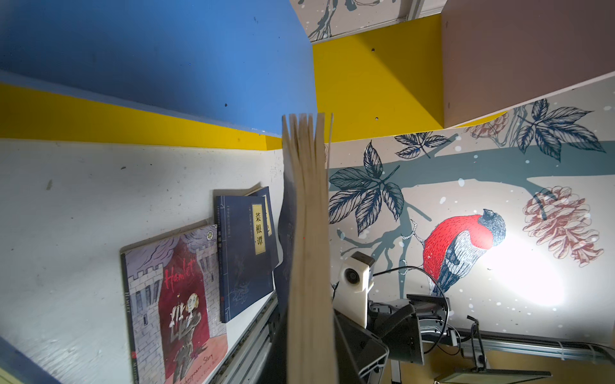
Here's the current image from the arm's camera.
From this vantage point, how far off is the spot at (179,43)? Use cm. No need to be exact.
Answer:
13 centimetres
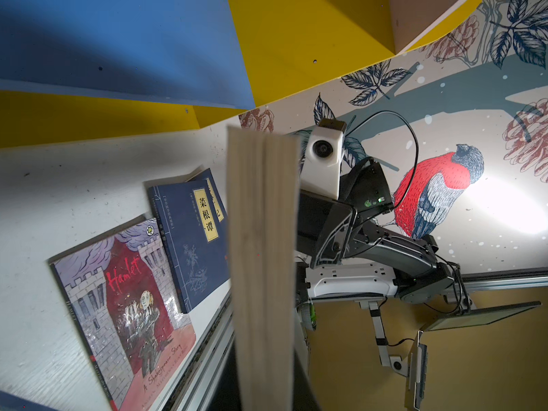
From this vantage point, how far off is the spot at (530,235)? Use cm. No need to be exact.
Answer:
72 centimetres
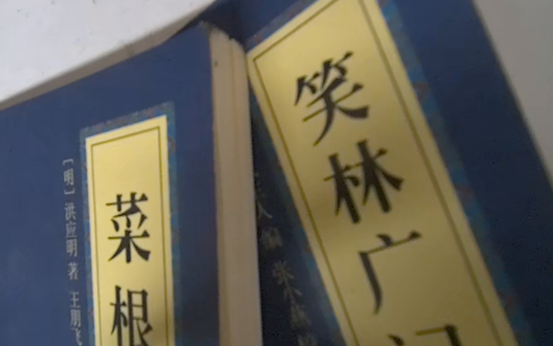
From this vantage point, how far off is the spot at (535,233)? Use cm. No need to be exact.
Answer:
8 centimetres
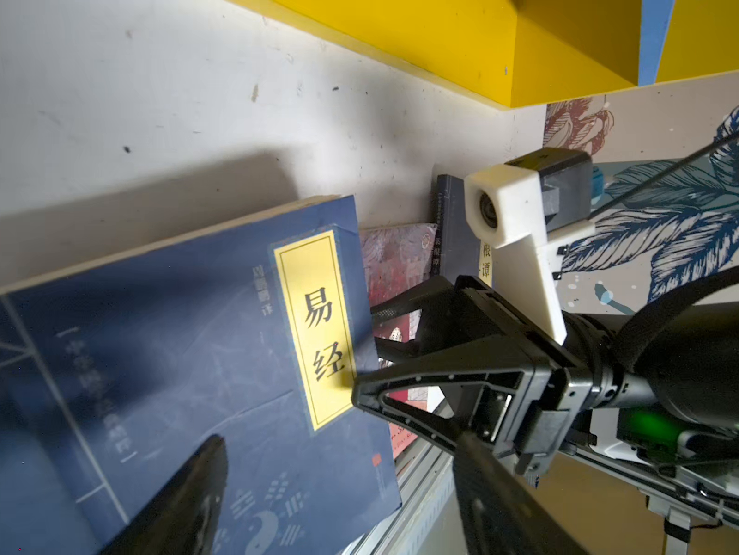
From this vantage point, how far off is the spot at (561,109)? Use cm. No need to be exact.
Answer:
68 centimetres
